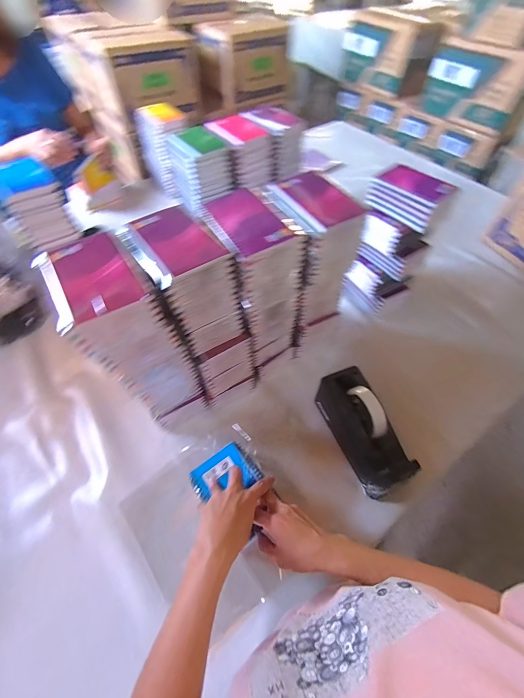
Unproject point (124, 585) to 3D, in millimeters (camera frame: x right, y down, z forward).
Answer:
(-199, 342, 442)

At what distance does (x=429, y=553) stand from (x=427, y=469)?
84.9cm

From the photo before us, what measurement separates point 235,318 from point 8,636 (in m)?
0.523

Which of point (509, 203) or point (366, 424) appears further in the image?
point (509, 203)

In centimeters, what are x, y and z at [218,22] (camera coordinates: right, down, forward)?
(-19.7, -147.4, 137.8)

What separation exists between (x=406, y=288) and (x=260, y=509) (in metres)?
0.585

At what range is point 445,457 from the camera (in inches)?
22.25

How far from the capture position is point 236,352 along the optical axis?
51.5 cm

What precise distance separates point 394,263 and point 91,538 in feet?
2.393

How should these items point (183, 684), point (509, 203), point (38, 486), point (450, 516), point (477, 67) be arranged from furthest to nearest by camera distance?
point (477, 67), point (450, 516), point (509, 203), point (38, 486), point (183, 684)

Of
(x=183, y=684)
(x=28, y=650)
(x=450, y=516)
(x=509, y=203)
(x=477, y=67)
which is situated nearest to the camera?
(x=183, y=684)

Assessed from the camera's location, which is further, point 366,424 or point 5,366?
point 5,366

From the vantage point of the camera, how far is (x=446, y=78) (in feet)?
4.725

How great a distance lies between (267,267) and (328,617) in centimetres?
37.6

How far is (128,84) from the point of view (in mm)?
1283

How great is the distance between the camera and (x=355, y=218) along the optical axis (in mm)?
416

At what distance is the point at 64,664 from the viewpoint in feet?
1.292

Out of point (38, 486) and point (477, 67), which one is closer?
point (38, 486)

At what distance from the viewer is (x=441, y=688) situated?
0.605 ft

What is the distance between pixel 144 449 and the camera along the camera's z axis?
572 millimetres

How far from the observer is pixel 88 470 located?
538 millimetres

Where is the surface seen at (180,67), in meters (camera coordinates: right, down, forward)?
(-0.358, -1.232, 1.335)

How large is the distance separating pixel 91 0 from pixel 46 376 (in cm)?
212.0
